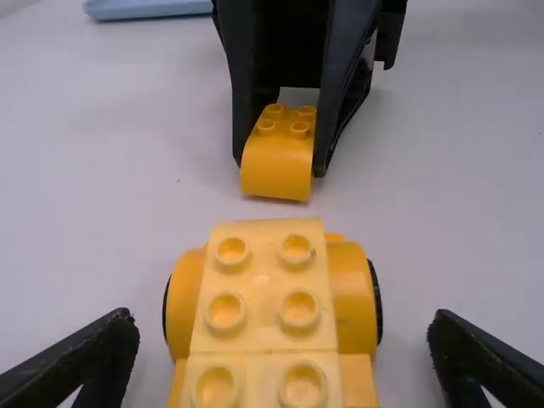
> Please state the horizontal and vertical adjustment that aligns the gripper's axis with the block at x=279, y=170. Report lengths in centimeters.
Left 0.1 centimeters / up 2.2 centimeters
> how far forward along the gripper's axis is the block at x=279, y=170 relative to the finger tips
Report lengths in centimeters.
7.0 centimeters
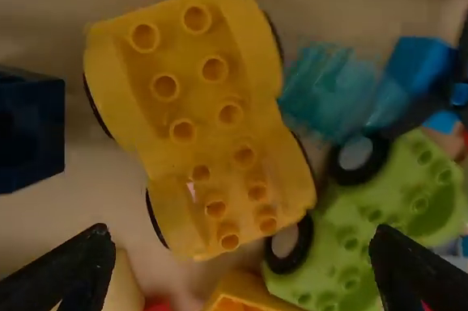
> Please state the horizontal and vertical adjustment that aligns the gripper's axis with the little black propeller at x=461, y=85. Report lengths in centimeters.
Right 8.7 centimeters / up 3.4 centimeters
> how far forward along the gripper's axis is the little black propeller at x=461, y=85 relative to the finger tips
Report lengths in centimeters.
4.8 centimeters
